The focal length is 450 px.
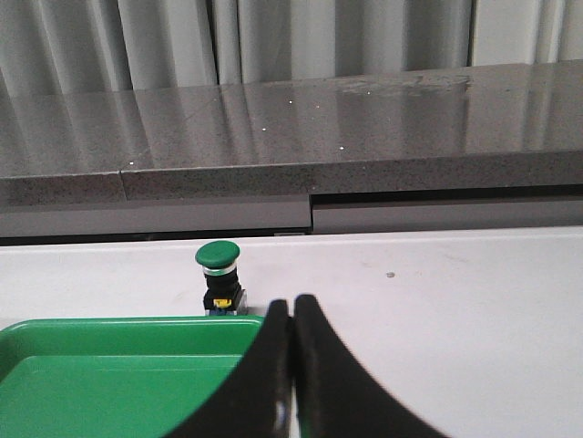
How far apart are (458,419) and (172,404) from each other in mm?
205

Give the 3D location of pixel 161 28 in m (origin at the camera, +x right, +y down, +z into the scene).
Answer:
(-0.285, -0.402, 1.014)

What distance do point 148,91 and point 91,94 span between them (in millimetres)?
139

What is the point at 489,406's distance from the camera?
0.316 metres

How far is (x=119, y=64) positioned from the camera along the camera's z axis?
104.9 cm

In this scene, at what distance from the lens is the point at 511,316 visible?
0.399 meters

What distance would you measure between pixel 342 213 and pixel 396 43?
0.583 meters

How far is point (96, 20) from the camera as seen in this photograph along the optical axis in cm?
100.2

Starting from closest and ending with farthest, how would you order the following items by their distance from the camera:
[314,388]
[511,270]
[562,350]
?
[314,388] < [562,350] < [511,270]

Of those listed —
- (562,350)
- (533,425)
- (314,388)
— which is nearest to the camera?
(314,388)

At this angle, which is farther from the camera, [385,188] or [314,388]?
[385,188]

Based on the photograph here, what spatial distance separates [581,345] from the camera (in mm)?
361

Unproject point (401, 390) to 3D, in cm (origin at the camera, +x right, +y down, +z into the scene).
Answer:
(8.4, 13.5, 33.6)

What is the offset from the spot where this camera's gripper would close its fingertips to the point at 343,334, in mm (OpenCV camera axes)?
(46, 79, 278)

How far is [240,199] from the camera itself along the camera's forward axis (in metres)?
0.548

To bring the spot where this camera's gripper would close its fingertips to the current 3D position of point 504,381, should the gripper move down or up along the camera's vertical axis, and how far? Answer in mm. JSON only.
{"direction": "down", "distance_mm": 96}

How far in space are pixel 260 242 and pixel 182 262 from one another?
0.097 metres

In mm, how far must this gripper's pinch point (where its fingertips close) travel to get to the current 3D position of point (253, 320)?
270

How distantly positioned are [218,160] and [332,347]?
486 millimetres

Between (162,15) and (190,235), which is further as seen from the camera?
(162,15)

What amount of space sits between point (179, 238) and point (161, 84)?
0.600 meters

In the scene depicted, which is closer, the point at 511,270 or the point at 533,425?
the point at 533,425

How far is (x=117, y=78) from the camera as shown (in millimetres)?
1058

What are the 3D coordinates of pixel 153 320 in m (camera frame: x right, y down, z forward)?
(-0.116, 0.096, 0.388)

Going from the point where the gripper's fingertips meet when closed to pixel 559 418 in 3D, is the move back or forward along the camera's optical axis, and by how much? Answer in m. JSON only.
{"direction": "forward", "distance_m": 0.186}

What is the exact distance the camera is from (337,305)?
433 mm

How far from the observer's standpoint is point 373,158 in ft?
1.692
